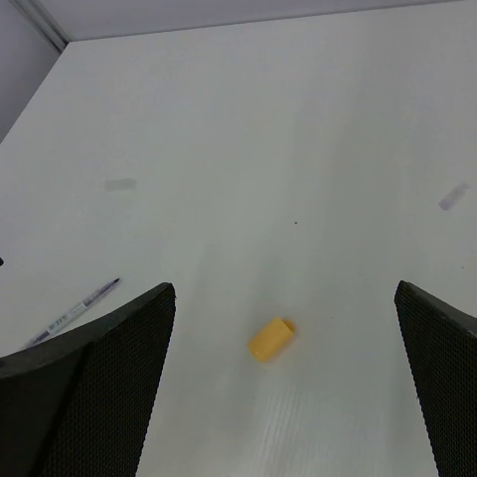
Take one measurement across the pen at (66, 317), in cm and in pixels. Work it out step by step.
True size: about 12.4 cm
Opposite edges: (27, 347), (119, 279)
Size in pixels = sqrt((119 - 27)^2 + (347 - 279)^2) = 114 px
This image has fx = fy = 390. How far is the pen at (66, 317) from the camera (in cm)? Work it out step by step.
Depth = focal length * true size / size in pixels = 390 * 12.4 / 114 = 42.4 cm
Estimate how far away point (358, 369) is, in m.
0.33
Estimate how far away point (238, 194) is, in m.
0.45
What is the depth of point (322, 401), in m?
0.32
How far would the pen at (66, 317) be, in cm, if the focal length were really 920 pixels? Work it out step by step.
Depth = focal length * true size / size in pixels = 920 * 12.4 / 114 = 100.1 cm
